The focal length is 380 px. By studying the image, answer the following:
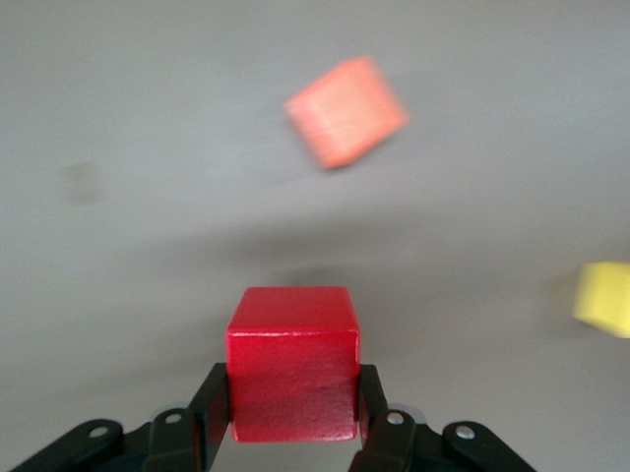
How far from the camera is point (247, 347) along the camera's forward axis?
143 millimetres

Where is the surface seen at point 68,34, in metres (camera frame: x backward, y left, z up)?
(-0.262, 0.173, 0.143)

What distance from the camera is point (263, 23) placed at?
0.273 m

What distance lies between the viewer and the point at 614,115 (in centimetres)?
30.8

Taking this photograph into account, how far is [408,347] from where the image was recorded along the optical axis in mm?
321

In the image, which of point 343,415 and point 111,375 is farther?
point 111,375

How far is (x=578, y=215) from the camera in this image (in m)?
0.318

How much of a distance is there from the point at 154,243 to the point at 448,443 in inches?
9.86

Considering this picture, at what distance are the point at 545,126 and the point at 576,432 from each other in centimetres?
27.8

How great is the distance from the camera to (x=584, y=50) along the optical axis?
298 millimetres

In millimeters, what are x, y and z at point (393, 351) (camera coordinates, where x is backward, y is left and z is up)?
(-320, -63, -94)

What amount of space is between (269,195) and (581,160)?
25.6cm

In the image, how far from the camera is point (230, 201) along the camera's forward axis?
0.950ft

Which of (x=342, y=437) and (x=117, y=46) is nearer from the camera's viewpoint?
(x=342, y=437)

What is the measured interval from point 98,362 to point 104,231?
10.4cm

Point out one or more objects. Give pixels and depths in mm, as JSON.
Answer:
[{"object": "red cube", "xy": [292, 344], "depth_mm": 143}]

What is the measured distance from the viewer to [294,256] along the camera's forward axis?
0.985 ft
